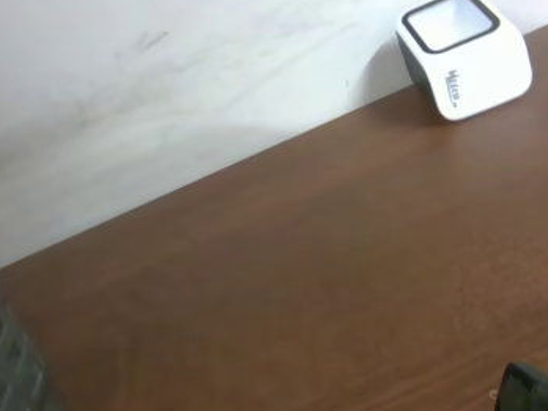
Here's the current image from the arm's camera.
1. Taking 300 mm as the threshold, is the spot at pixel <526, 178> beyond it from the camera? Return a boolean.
True
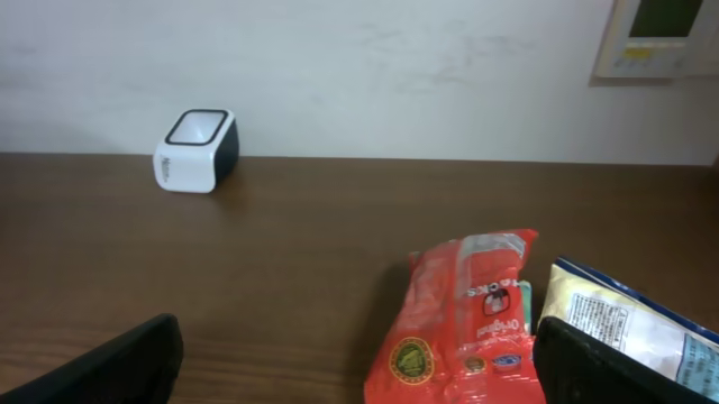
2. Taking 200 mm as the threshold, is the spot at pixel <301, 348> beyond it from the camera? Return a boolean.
True
